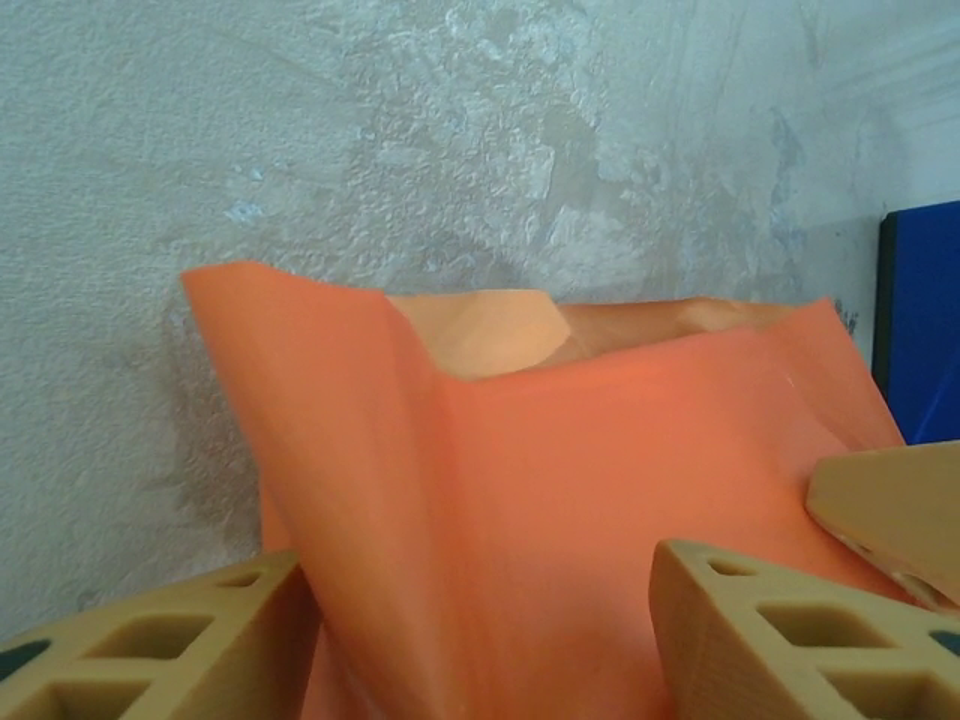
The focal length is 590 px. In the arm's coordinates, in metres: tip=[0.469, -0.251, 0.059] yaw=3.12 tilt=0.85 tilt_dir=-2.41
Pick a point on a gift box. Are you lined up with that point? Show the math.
Gift box: pixel (483, 332)
Where the gripper would land if lowered vertically: (364, 530)
Error right in the image ≈ 0.028 m
Error up in the image ≈ 0.045 m
Image right, in the arm's axes = (cos(yaw), sin(yaw)) = (cos(3.12), sin(3.12)) = (-1.000, 0.022)
Image up, in the arm's axes = (-sin(yaw), cos(yaw)) = (-0.022, -1.000)
Move = error right · image right + error up · image up = 0.028 · (-1.000, 0.022) + 0.045 · (-0.022, -1.000) = (-0.029, -0.044) m
New position = tip + move = (0.469, -0.251) + (-0.029, -0.044) = (0.440, -0.295) m
Length of the move = √((-0.029)² + (-0.044)²) = 0.053 m
Lined up (within 0.02 m)? 0.053 ≥ 0.02, so no
